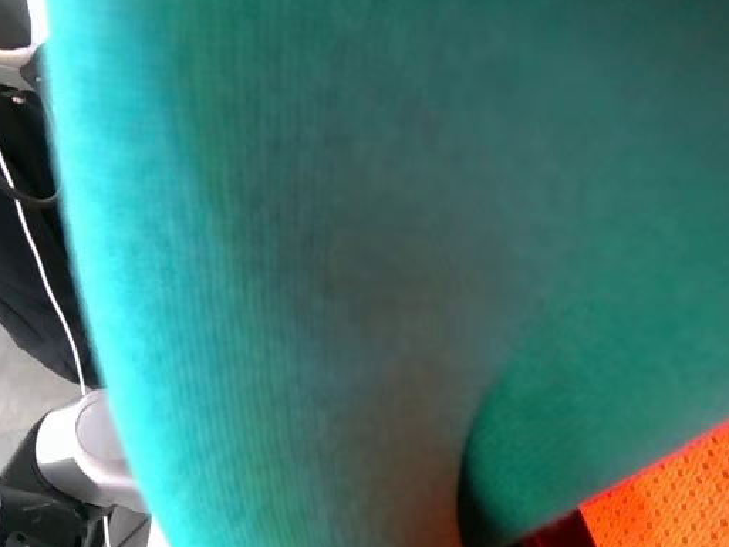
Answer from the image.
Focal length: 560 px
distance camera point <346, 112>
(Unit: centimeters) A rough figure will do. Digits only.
5
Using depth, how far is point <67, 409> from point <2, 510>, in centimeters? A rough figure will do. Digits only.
8
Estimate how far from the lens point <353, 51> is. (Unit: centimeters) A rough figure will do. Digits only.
5
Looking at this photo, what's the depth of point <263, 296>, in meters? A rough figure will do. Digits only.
0.05
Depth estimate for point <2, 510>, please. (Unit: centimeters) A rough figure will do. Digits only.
32
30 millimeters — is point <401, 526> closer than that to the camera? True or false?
false
